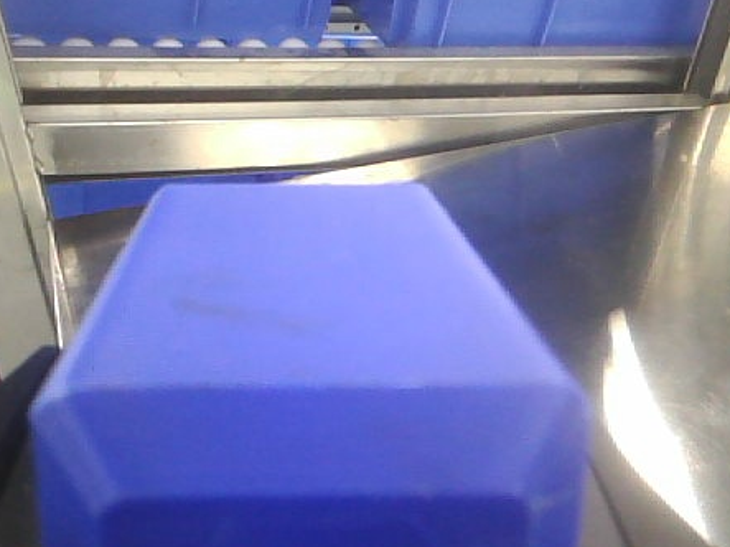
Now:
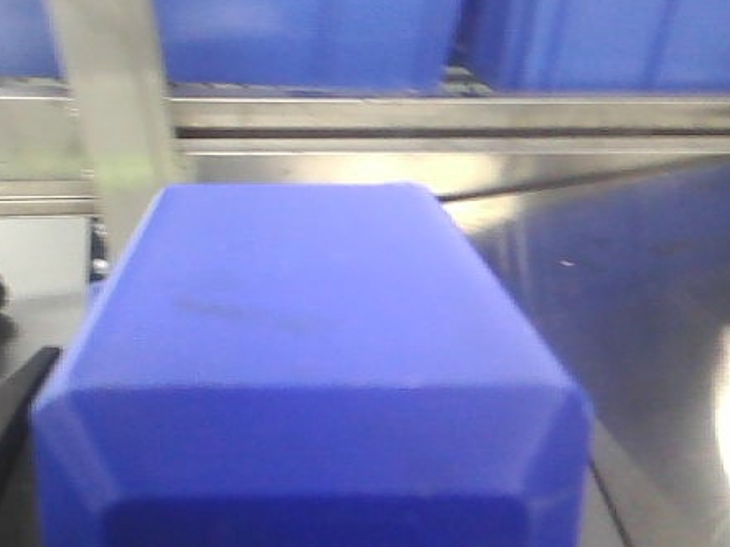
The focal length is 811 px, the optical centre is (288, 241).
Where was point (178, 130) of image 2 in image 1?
[24, 95]
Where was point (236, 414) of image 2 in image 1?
moved
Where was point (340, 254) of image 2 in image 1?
moved
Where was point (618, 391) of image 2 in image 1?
hidden
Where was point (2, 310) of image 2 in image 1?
out of view
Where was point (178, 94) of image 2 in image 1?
[25, 53]
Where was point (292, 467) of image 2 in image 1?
moved
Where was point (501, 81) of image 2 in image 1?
[388, 32]
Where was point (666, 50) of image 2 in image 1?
[556, 2]
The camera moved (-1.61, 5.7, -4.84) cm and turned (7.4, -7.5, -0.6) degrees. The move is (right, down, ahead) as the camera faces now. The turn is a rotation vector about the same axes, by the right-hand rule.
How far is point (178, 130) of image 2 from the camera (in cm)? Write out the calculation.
Match in image 1: (24, 95)
Lens distortion: small
With the camera's turn undone = (24, 95) rotated by (-7.4, 7.5, 0.6) degrees = (141, 202)
Parallax in y = 202 - 130 = 72 px
Pixels from centre = 202 - 241 = -39 px
Depth = (focal length × move down - pixels from centre × move ahead) / parallax = (811 × 5.7 - (-39) × (-4.84)) / 72 = (4622.7 - 188.76) / 72 = 4433.94 / 72 = 61.6 cm
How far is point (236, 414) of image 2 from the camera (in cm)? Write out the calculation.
Match in image 1: it moved, so can't triangulate
Estimated depth ≈ 6.7 cm
